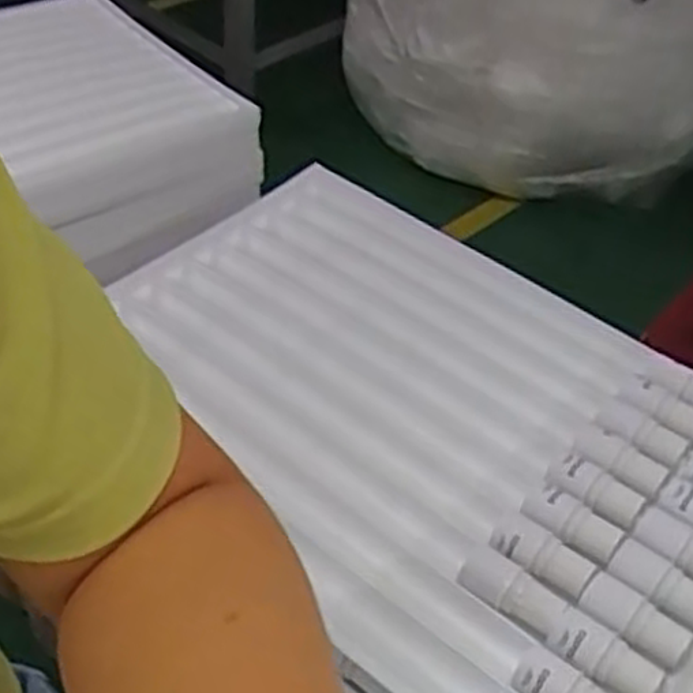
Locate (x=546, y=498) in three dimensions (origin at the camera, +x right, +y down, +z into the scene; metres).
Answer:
(0.113, 0.086, 0.536)

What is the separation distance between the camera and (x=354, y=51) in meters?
1.73

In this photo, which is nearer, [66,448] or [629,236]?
[66,448]

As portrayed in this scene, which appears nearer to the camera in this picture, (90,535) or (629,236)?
(90,535)

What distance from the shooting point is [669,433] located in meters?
0.58

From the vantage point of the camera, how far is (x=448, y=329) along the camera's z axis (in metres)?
0.67

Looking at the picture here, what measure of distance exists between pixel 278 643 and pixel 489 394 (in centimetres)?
39.7

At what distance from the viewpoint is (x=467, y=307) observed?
0.69m

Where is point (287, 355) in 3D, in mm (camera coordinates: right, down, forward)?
(-40, 6, 641)

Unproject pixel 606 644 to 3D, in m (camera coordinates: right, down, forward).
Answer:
(0.132, 0.151, 0.477)

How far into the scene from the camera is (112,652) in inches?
9.01

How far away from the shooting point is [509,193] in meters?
1.71

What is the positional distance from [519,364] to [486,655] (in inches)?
8.71

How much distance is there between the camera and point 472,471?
57.0 cm

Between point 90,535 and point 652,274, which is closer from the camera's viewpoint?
point 90,535

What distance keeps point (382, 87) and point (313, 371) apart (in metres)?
1.17

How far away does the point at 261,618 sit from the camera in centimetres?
24.8

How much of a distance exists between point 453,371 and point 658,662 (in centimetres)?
23.3

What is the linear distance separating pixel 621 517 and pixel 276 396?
0.733 feet

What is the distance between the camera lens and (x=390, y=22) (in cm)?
161.1

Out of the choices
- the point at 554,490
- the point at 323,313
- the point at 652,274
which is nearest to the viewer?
the point at 554,490

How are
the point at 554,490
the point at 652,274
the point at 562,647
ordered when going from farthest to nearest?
the point at 652,274 > the point at 554,490 > the point at 562,647

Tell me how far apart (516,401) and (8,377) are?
1.382ft
